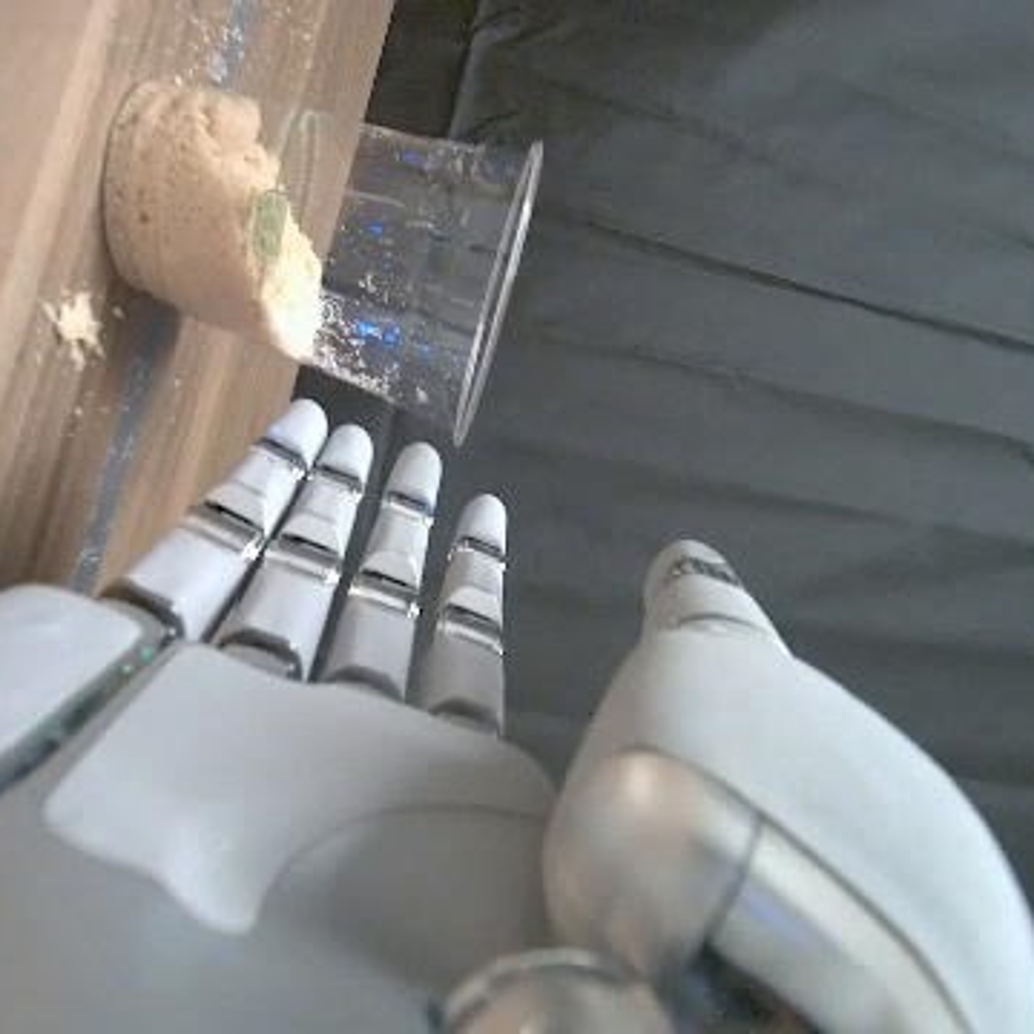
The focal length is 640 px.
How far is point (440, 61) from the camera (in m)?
0.562
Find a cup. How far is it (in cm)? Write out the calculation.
Position in the image: (317, 228)
Opposite edges: (103, 214), (506, 294)
Size in the image = √((506 - 103)² + (294 - 214)²) = 411 px
Actual size ≈ 12.5 cm
Depth = focal length × actual size / size in the image = 640 × 12.5 / 411 = 19.5 cm
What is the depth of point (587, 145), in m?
0.563
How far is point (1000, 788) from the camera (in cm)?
57.8
